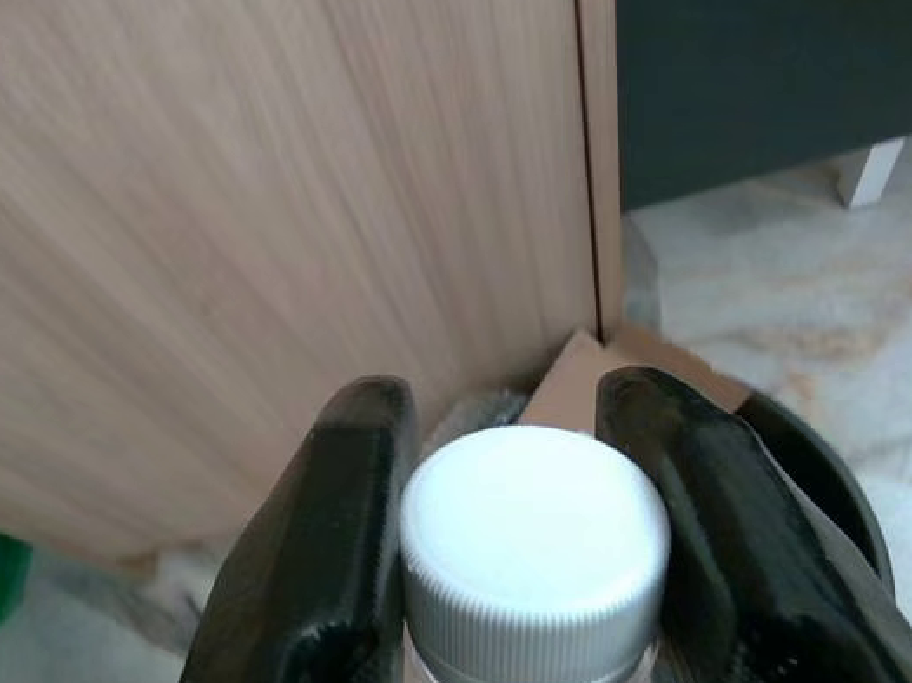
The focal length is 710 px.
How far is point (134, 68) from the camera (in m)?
0.29
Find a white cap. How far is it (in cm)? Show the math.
Position in the image: (537, 530)
Edges: (405, 570), (664, 570)
Size in pixels = 664 - 405 = 259 px
Real size: about 2.5 cm
Depth = focal length * real size / size in pixels = 710 * 2.5 / 259 = 6.9 cm
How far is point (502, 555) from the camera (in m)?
0.07
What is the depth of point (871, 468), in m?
0.71
